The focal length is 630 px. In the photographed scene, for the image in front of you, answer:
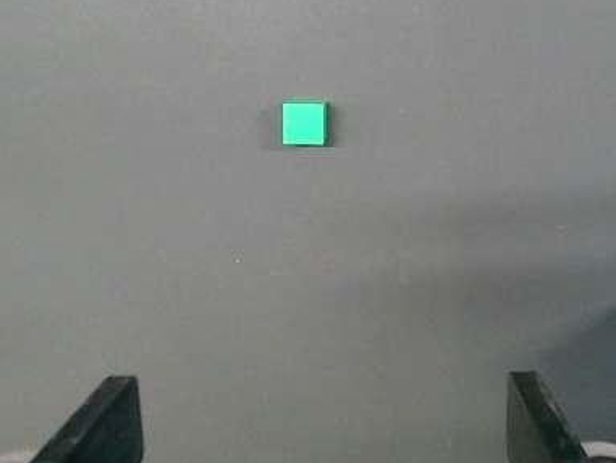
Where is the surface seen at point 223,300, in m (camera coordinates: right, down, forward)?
(-0.080, 0.065, 0.624)

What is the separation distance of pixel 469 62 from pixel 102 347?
448mm

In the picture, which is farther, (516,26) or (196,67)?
(196,67)

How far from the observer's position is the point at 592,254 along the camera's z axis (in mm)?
575

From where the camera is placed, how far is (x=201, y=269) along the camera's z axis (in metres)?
0.617

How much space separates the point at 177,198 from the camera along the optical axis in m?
0.600

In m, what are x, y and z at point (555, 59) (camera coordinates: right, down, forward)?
(0.219, -0.152, 0.528)

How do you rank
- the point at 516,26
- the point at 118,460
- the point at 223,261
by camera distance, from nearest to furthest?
the point at 118,460
the point at 516,26
the point at 223,261

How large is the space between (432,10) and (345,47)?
0.083m

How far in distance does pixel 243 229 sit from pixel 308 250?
6.4 cm

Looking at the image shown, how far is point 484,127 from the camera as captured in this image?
0.552 m

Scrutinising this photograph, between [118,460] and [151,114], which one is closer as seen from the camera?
[118,460]

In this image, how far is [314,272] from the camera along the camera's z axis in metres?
0.607

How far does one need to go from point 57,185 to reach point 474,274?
402 millimetres

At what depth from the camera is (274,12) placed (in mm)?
542

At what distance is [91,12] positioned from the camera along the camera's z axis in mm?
558

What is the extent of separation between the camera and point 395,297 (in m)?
0.606

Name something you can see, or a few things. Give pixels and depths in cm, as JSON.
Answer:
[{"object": "green cube", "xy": [304, 123], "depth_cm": 54.6}]
